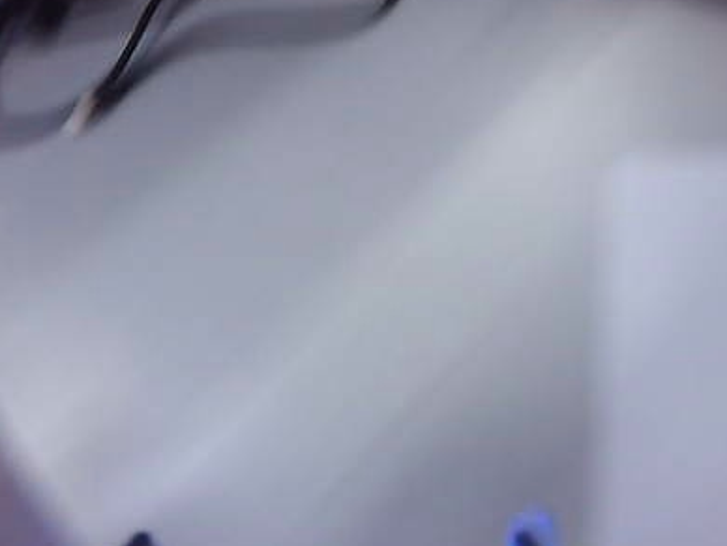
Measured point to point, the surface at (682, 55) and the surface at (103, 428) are 27.4 cm apart.
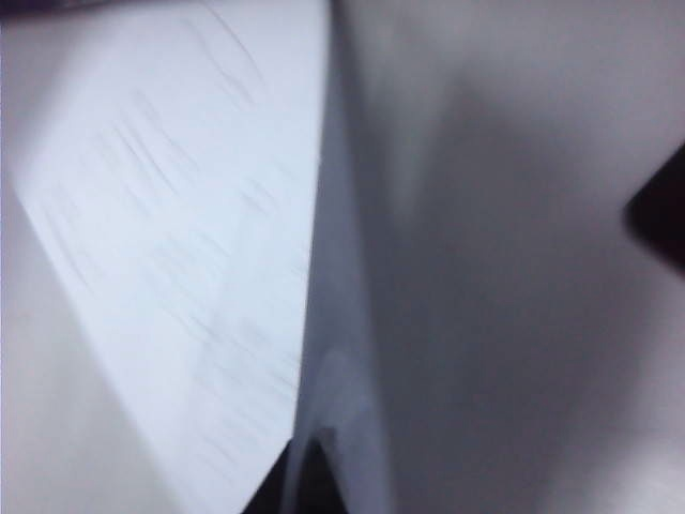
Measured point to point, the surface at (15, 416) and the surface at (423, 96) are 29.7 cm apart.
